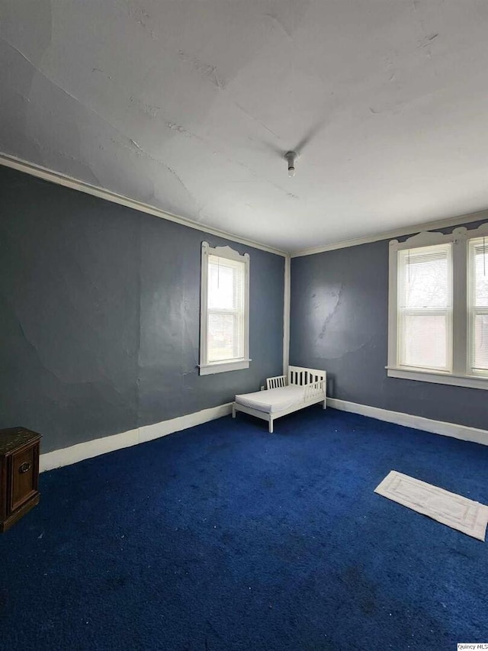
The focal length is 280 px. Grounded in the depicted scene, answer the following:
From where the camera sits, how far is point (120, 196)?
292 cm

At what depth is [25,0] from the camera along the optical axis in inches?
44.9

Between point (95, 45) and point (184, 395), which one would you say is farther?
point (184, 395)

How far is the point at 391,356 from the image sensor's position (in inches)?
151

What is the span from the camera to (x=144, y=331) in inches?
124

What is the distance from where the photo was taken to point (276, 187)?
266cm

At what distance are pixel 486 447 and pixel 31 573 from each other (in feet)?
13.2

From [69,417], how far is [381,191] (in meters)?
3.64

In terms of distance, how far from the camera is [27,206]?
94.0 inches

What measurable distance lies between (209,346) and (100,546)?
2.42m

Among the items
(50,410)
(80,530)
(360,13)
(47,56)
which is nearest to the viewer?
(360,13)

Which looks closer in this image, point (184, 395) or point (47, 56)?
point (47, 56)

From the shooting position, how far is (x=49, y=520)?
1.87m

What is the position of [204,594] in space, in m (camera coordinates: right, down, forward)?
(-0.19, 1.30, 1.37)

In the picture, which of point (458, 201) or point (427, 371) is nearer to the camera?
point (458, 201)

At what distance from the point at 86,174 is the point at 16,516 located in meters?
2.65

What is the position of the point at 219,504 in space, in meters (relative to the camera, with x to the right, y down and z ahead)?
(-0.18, 1.30, 2.06)

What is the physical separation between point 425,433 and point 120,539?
3.39 metres

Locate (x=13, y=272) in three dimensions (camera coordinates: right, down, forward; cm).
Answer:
(-189, -43, 233)

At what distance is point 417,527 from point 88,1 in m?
3.23

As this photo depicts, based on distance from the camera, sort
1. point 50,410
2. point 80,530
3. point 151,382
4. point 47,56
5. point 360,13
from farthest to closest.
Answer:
point 151,382, point 50,410, point 80,530, point 47,56, point 360,13

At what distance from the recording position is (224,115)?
1758 millimetres

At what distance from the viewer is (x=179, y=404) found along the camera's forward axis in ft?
11.4
